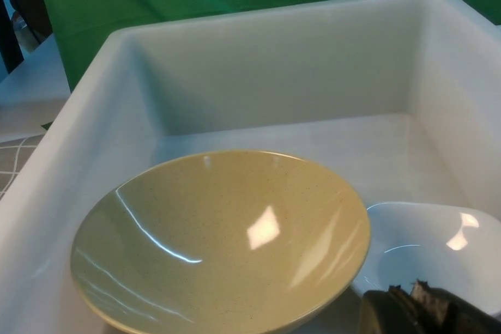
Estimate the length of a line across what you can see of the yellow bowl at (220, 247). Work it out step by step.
Physical size: about 21.2 cm
Edges: (70, 258), (369, 236)
Apparent size = sqrt((369 - 70)^2 + (258 - 236)^2) = 300 px
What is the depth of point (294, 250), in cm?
41.6
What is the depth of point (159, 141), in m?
0.658
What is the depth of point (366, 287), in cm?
38.6
